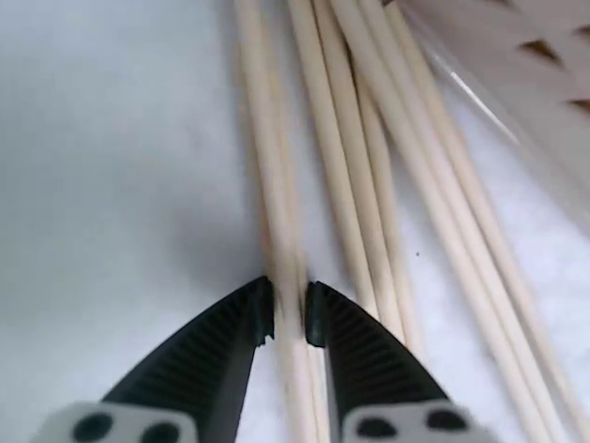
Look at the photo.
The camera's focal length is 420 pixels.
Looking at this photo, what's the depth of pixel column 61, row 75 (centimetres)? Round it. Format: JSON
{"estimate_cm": 13}

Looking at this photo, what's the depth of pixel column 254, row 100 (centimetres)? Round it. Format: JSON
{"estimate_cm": 13}

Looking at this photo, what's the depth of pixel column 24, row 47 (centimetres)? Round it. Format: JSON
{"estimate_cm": 13}

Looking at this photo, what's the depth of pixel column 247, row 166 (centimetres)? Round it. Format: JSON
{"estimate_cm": 14}

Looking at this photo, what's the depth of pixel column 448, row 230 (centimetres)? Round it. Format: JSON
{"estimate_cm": 14}

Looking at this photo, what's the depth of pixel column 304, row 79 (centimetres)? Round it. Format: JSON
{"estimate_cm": 14}

